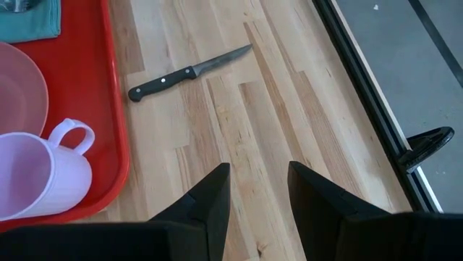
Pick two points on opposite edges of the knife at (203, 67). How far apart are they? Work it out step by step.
True size ≈ 20.2 cm
Opposite edges: (129, 97), (248, 50)
Size in pixels = √((248 - 129)² + (97 - 50)²) = 128 px
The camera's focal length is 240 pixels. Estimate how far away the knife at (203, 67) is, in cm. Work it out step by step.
Depth = focal length × true size / size in pixels = 240 × 20.2 / 128 = 37.9 cm
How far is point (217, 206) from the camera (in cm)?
7.1
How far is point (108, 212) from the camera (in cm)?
30.8
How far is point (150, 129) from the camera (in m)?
0.345
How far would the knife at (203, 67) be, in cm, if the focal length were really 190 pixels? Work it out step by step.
Depth = focal length × true size / size in pixels = 190 × 20.2 / 128 = 30.0 cm
